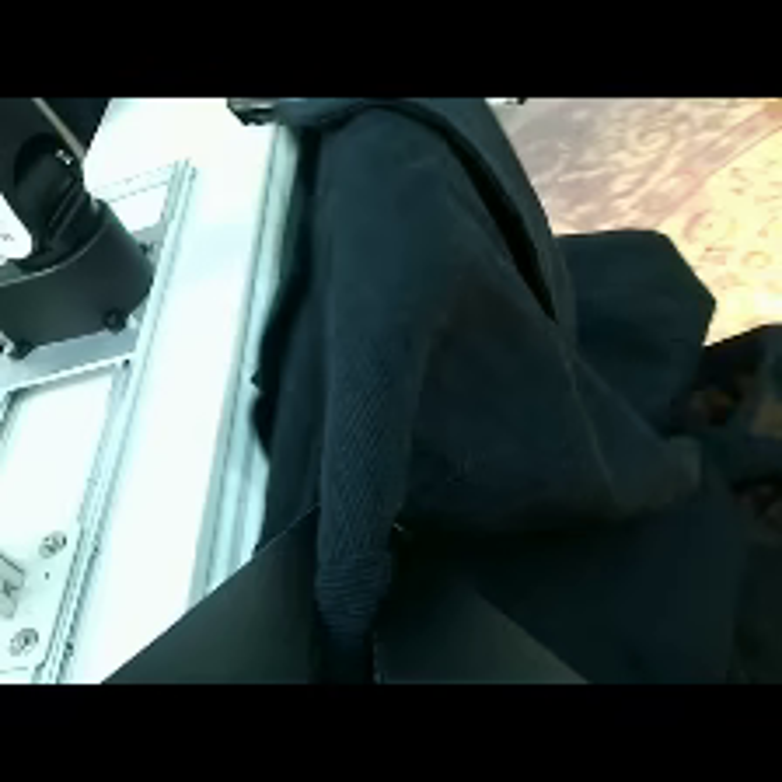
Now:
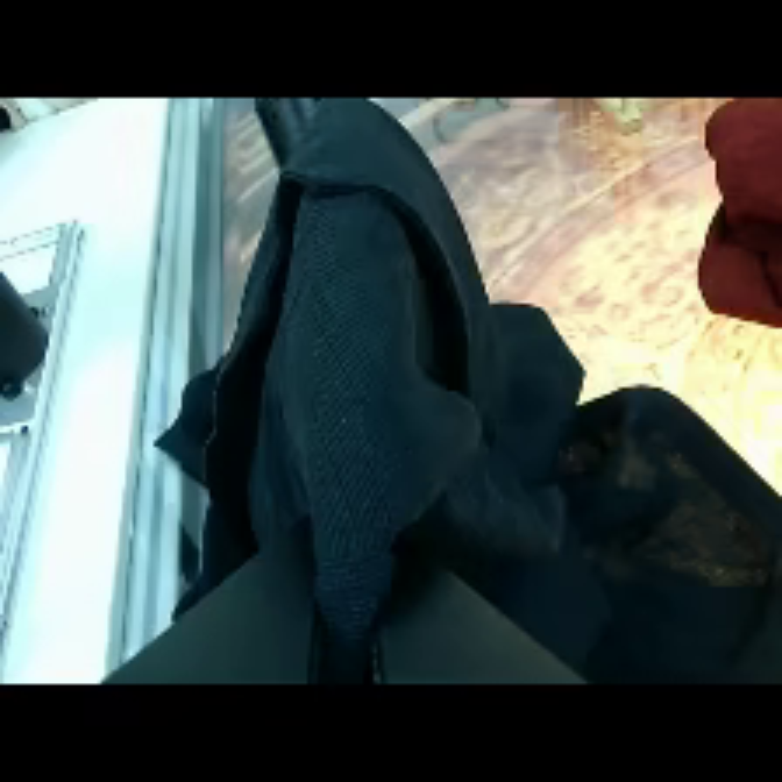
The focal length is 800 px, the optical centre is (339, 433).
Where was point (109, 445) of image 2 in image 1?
[205, 380]
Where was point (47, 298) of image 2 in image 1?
[156, 235]
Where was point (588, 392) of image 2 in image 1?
[719, 329]
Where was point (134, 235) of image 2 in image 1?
[244, 173]
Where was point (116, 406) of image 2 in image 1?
[215, 343]
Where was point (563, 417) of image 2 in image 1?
[689, 357]
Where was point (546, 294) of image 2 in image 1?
[680, 225]
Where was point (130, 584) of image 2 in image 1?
[216, 519]
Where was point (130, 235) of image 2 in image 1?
[241, 173]
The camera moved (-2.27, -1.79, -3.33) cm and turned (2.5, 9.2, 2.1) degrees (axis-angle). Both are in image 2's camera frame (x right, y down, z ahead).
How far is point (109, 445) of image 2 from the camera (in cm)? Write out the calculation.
Same point in image 1: (205, 380)
Lens distortion: small
With the camera's turn undone = (205, 380) rotated by (-2.5, -9.2, -2.1) degrees = (67, 421)
Disparity in x = 67 - 109 = -42 px
Pixels from centre = 67 - 339 = -272 px
Depth = (focal length * move right - pixels from centre * move ahead) / disparity = (800 * (-2.27) - (-272) * (-3.33)) / (-42) = (-1816 - 905.76) / (-42) = -2721.76 / (-42) = 64.8 cm
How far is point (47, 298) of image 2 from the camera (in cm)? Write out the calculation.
Same point in image 1: (156, 235)
Lens distortion: small
With the camera's turn undone = (156, 235) rotated by (-2.5, -9.2, -2.1) degrees = (10, 272)
Disparity in x = 10 - 47 = -37 px
Pixels from centre = 10 - 339 = -329 px
Depth = (focal length * move right - pixels from centre * move ahead) / disparity = (800 * (-2.27) - (-329) * (-3.33)) / (-37) = (-1816 - 1095.57) / (-37) = -2911.57 / (-37) = 78.7 cm
